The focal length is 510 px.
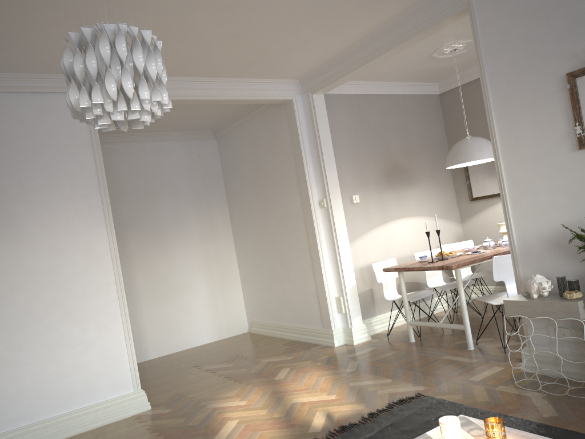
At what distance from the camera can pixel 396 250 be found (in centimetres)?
586

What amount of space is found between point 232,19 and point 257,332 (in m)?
4.18

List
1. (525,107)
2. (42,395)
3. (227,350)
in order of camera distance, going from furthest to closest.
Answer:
(227,350), (42,395), (525,107)

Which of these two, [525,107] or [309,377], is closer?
[525,107]

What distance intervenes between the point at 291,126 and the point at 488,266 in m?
3.01

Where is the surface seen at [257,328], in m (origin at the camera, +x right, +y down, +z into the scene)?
(-0.45, 1.32, 6.65)

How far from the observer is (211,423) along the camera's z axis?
3598 mm

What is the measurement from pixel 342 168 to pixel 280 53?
160cm

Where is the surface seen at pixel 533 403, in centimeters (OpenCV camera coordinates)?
(143, 105, 301)

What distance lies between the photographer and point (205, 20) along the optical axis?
3501mm

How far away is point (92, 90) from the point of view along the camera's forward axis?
5.48ft

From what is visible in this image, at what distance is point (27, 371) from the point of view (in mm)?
3779

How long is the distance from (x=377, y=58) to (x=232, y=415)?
3.16 meters

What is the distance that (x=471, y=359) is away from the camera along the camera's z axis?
4.04 metres

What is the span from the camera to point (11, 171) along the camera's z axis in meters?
3.85

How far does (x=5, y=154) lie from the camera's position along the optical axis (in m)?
3.84

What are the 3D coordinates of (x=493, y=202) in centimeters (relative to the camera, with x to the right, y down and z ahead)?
(241, -30, 606)

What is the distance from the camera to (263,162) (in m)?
6.00

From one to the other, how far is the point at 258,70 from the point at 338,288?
2.33 m

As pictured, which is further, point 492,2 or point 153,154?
point 153,154

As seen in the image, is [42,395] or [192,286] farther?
[192,286]

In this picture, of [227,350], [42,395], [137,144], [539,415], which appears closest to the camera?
[539,415]

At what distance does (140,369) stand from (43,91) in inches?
126
